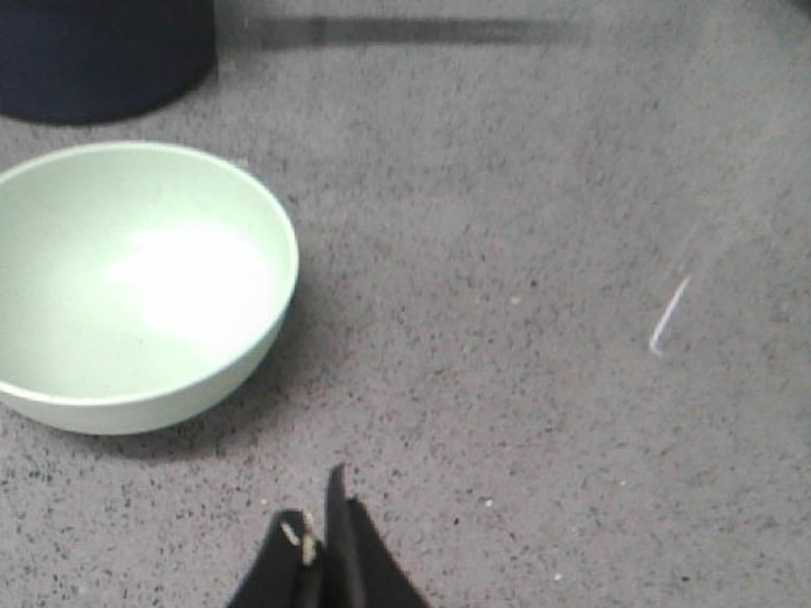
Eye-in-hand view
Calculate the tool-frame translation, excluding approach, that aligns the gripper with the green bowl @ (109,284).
left 94 mm; down 21 mm
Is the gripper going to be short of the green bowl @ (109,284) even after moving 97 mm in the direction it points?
yep
